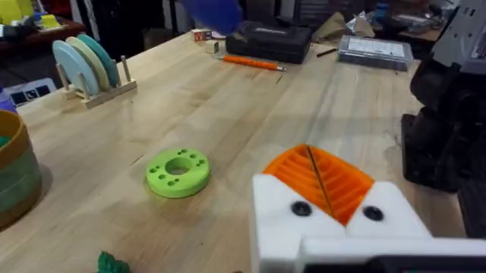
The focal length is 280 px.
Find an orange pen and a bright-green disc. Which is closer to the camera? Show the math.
Orange pen: pixel (238, 60), depth ≈ 76.7 cm
Bright-green disc: pixel (178, 170), depth ≈ 40.9 cm
Compare the depths: 40.9 < 76.7
Closer: bright-green disc
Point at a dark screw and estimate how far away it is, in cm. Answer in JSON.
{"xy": [301, 208], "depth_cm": 11.6}
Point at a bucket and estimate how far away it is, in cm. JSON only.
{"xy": [20, 186], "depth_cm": 32.2}
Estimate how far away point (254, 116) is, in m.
0.545
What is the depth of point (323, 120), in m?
0.538
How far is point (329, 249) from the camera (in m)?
0.084
